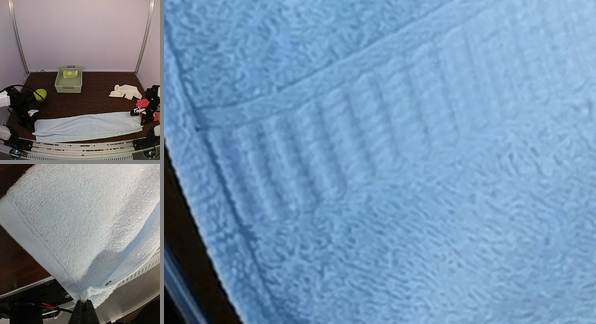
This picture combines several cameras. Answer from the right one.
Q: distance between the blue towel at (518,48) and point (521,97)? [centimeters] approx 0.9 cm
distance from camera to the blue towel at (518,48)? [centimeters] 9.2 cm from the camera.
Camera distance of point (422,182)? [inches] Somewhere near 4.1 in.
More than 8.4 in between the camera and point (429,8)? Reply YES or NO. NO
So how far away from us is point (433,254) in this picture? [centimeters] About 10.8 cm.
